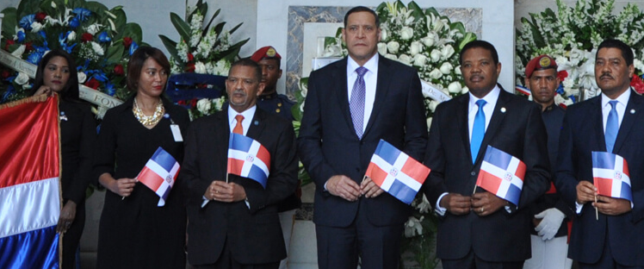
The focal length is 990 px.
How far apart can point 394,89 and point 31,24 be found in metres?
3.14

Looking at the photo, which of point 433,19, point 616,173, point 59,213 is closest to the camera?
point 616,173

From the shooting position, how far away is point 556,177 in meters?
4.35

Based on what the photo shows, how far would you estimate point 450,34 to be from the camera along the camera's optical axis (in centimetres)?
587

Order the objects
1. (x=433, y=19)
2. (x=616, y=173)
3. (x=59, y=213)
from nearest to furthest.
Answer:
1. (x=616, y=173)
2. (x=59, y=213)
3. (x=433, y=19)

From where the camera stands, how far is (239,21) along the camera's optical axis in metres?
8.13

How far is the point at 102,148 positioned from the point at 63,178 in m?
0.30

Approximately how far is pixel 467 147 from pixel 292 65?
7.14ft

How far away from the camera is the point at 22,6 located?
701cm

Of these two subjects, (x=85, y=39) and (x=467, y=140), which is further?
(x=85, y=39)

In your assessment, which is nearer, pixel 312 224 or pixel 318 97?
pixel 318 97

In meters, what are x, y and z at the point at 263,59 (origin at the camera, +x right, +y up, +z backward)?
(-0.32, 0.42, -5.64)

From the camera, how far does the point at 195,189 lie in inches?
187

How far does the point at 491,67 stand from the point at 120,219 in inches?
77.7

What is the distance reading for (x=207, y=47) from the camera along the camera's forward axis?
6.55 meters

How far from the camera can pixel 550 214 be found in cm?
498

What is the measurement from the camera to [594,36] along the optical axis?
6172mm

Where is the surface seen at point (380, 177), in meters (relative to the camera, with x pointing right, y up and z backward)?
(0.25, -0.18, -4.18)

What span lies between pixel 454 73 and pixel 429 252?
103cm

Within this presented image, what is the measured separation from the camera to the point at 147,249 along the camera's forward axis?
16.3 feet

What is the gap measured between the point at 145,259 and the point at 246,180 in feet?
2.36

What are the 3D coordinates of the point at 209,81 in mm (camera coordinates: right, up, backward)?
(-693, 330, -6262)

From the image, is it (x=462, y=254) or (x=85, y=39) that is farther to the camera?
(x=85, y=39)
